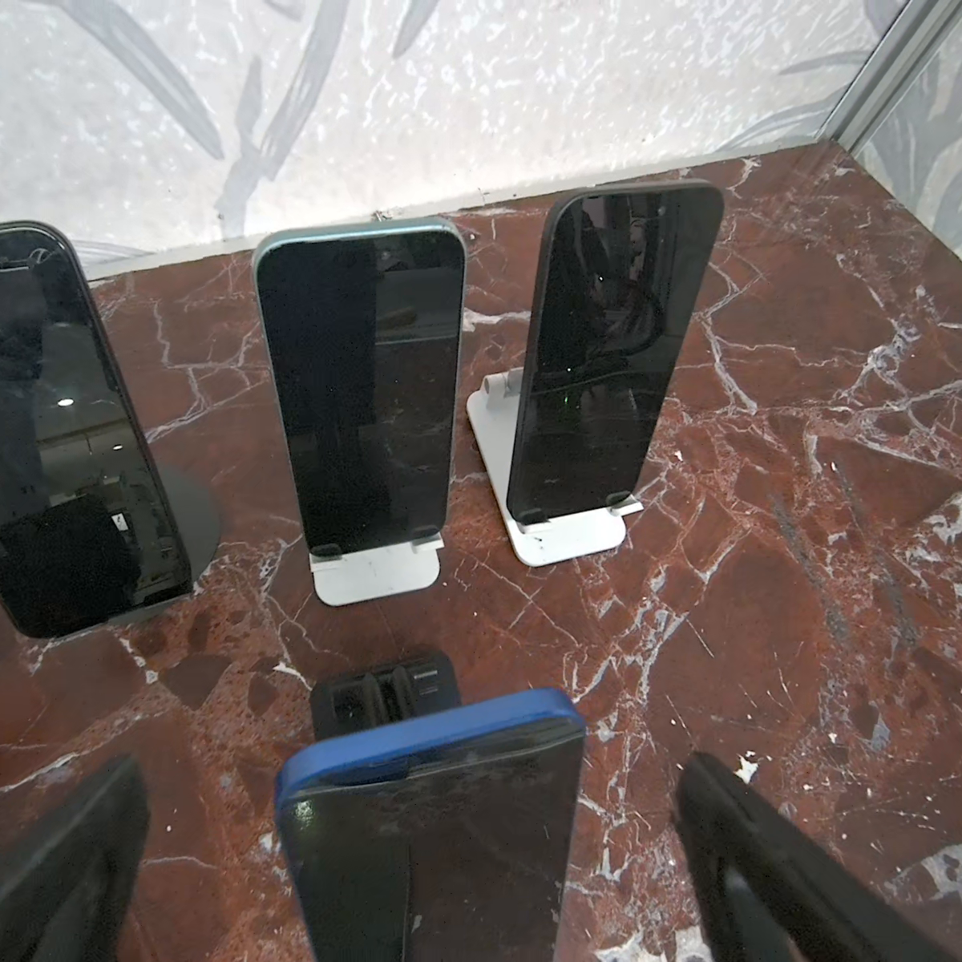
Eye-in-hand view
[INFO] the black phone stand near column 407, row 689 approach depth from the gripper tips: 10.9cm
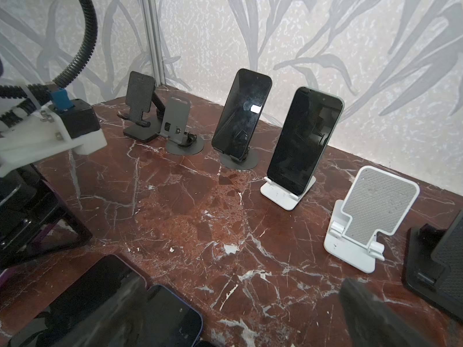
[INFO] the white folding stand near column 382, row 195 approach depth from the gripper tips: 14.7cm
